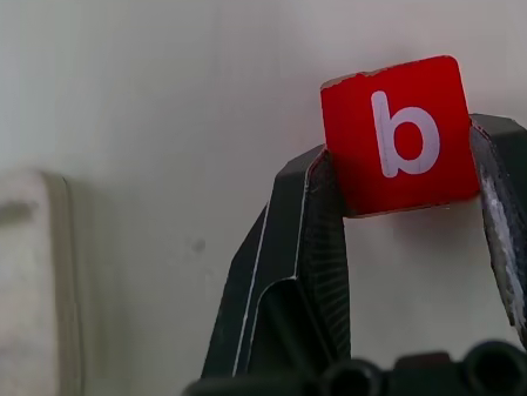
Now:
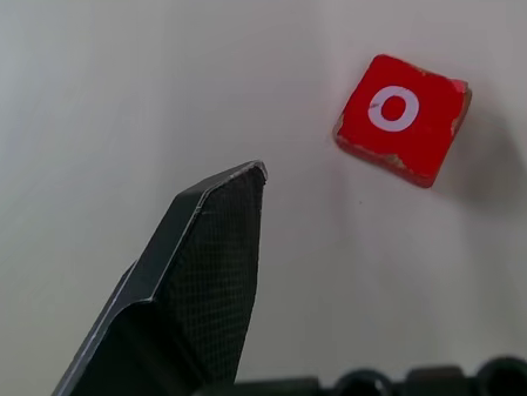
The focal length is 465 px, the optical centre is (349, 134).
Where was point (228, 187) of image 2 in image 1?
on the gripper
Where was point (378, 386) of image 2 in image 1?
on the gripper
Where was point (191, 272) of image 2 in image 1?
on the gripper
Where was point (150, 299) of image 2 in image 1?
on the gripper
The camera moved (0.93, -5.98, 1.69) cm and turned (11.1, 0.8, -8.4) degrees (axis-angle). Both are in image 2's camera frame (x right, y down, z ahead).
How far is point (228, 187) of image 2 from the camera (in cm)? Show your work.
Same point in image 1: it moves with the camera, so can't triangulate
Estimated depth ≈ 8.6 cm
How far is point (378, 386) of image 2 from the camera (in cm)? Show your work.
Same point in image 1: it moves with the camera, so can't triangulate
Estimated depth ≈ 5.8 cm
